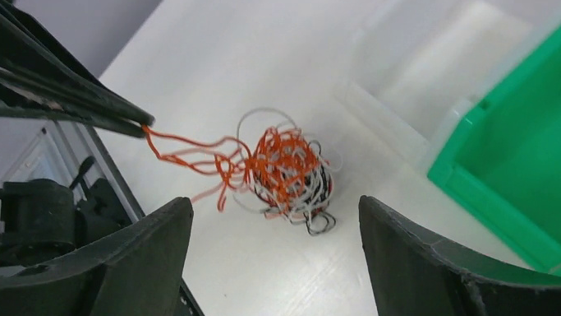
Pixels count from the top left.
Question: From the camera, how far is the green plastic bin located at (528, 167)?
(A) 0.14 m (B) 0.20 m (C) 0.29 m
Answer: (C)

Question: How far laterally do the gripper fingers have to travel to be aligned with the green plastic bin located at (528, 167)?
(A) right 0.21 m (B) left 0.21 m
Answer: (A)

